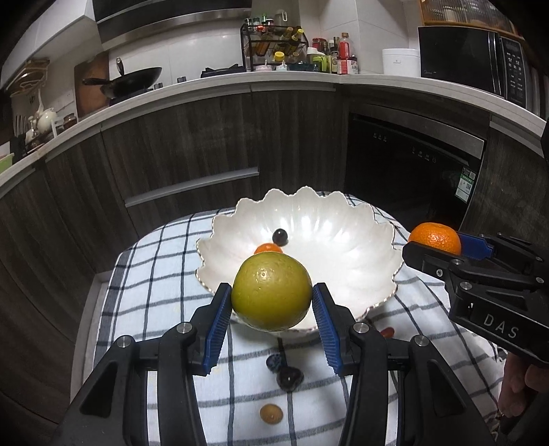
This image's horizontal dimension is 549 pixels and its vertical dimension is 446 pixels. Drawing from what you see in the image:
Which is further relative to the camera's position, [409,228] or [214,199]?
[214,199]

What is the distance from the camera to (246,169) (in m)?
0.828

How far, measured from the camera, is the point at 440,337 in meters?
0.183

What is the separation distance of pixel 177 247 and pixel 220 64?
3.800 feet

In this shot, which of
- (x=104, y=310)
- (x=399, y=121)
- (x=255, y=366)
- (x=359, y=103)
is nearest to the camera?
(x=255, y=366)

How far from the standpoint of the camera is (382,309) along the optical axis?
0.796 ft

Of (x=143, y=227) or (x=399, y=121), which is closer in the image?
(x=399, y=121)

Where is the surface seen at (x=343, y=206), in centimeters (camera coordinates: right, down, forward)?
(12.1, -3.0, 36.2)

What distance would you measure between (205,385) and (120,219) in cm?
83.7

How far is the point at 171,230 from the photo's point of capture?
421 mm

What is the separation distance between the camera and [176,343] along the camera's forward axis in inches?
2.33

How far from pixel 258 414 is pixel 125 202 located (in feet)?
2.854

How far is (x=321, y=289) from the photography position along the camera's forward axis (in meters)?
0.101

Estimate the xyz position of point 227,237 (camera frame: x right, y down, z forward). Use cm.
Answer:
(-7.5, 2.3, 33.3)

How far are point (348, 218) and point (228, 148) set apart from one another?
57.5 centimetres

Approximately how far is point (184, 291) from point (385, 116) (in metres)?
0.750

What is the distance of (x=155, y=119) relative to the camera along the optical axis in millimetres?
601

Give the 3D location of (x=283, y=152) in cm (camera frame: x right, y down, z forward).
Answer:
(3.8, -28.7, 83.6)

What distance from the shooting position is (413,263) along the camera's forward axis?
0.122 meters

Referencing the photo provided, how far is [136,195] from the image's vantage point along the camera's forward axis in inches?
28.38

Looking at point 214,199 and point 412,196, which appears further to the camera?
point 214,199

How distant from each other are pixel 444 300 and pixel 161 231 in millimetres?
548

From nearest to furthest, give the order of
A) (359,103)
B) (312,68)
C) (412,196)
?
1. (412,196)
2. (359,103)
3. (312,68)
